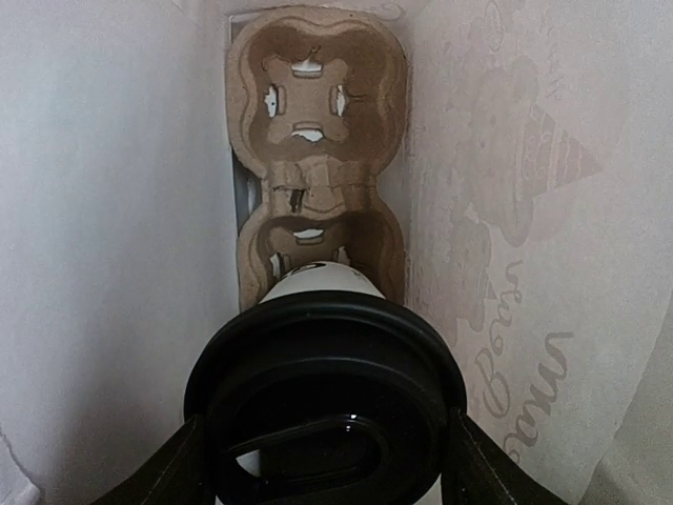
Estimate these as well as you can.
Depth to the spot at pixel x=264, y=461, please. Tell me briefly. 8.4 centimeters from the camera.
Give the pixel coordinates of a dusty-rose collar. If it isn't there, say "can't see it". can't see it
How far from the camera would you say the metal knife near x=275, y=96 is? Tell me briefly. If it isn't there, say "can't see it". can't see it
how far behind the spot at pixel x=398, y=341, depth-wise, is the spot at pixel x=387, y=163? Tell me briefly. 14.0 centimeters farther.
Find the round black lid and give the pixel. If it isn't there, say "can't see it". x=326, y=389
